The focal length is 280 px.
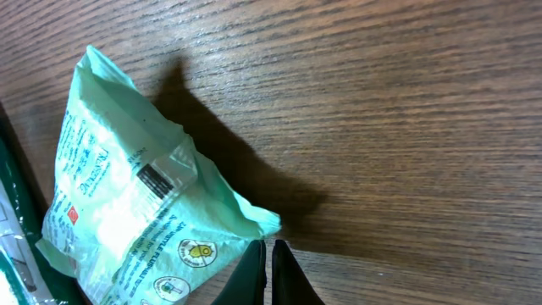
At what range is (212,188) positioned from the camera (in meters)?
0.090

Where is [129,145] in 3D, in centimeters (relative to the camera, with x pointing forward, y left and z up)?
(8.0, 4.0, 0.2)

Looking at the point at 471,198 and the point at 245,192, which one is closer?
the point at 471,198

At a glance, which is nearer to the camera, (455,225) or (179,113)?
(455,225)

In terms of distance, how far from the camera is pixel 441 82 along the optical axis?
0.223 ft

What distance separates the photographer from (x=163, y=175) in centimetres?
8.1

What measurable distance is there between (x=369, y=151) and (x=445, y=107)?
2.2 cm

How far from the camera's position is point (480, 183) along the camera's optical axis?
71 millimetres

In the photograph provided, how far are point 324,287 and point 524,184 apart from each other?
6.9 centimetres

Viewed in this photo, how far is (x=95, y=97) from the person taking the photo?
8.3cm

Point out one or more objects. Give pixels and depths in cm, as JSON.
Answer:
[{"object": "mint packet", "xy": [128, 213], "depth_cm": 8.3}]

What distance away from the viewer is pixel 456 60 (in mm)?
65

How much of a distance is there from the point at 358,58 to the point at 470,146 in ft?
0.120

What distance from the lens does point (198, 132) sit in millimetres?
103

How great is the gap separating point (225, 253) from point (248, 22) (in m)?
0.074

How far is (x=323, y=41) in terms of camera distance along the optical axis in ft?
0.249

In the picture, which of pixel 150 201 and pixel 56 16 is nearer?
pixel 150 201

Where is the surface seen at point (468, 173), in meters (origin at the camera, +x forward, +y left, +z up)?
(0.071, -0.053, -0.006)
